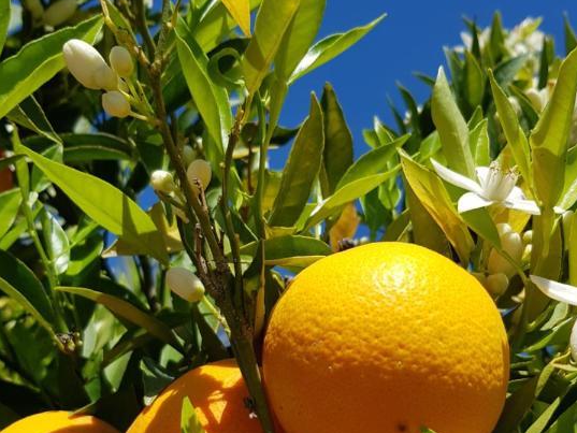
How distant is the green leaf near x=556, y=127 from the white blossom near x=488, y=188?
1.2 inches.
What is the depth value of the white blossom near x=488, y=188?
18.4 inches.
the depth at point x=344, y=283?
16.7 inches.
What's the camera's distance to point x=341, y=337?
16.2 inches.
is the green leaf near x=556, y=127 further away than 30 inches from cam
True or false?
False.
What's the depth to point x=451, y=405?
16.0 inches.
